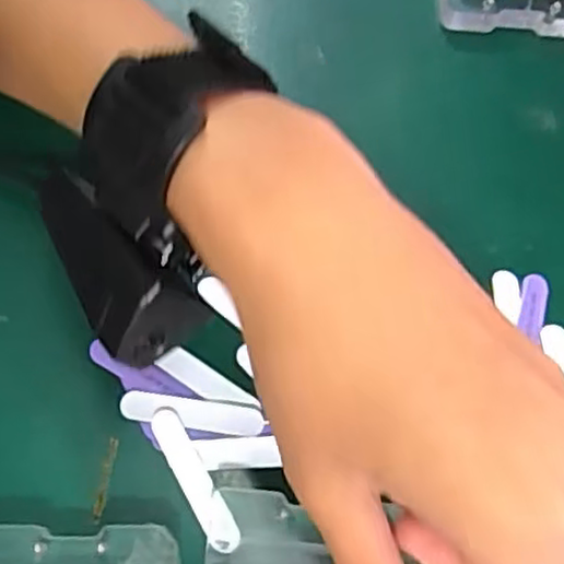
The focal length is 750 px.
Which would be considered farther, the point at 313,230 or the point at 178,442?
the point at 178,442

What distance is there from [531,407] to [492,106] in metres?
0.184

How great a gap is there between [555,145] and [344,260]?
0.603ft

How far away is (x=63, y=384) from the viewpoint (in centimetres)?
27.5

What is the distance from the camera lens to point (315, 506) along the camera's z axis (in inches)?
8.28

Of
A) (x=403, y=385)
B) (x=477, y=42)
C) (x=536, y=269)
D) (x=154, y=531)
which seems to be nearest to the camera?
(x=403, y=385)

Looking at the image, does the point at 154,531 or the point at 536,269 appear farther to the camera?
the point at 536,269

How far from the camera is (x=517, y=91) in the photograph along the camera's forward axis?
33.9 centimetres

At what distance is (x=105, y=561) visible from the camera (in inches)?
9.92

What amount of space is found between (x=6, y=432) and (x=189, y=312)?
9.0 centimetres

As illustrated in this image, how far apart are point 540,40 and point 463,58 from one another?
0.120 ft

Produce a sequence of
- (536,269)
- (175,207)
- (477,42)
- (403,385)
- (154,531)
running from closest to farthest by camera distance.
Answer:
(403,385), (175,207), (154,531), (536,269), (477,42)

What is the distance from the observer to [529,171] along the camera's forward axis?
324 millimetres

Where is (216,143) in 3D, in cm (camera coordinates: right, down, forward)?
(-1.7, -3.7, 19.6)

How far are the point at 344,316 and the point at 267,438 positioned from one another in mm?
103

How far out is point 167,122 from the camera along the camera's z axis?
0.195m

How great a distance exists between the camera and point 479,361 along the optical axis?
18.8 cm

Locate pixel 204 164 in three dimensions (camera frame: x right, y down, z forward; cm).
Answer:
(-2.0, -3.1, 19.5)

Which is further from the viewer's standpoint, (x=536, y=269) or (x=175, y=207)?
(x=536, y=269)

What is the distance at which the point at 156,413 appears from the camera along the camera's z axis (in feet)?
0.892

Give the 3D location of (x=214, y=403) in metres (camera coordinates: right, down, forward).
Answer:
(-0.025, 0.043, 0.275)

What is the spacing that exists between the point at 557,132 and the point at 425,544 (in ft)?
0.628

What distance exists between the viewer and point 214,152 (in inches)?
7.71
